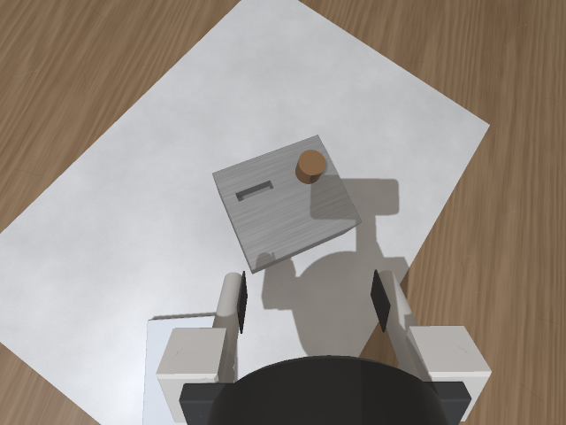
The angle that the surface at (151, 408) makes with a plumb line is 90°.
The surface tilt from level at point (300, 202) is 0°.
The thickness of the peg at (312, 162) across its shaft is 1.9 centimeters.
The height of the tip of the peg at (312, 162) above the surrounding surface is 1.7 centimeters.
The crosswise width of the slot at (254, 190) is 0.6 centimeters.
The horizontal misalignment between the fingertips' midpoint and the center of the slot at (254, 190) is 7.0 centimeters.
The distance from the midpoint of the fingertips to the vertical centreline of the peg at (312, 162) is 8.1 centimeters.
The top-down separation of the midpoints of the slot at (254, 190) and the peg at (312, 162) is 4.1 centimeters.
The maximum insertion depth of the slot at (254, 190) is 1.3 centimeters.
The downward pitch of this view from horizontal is 74°.
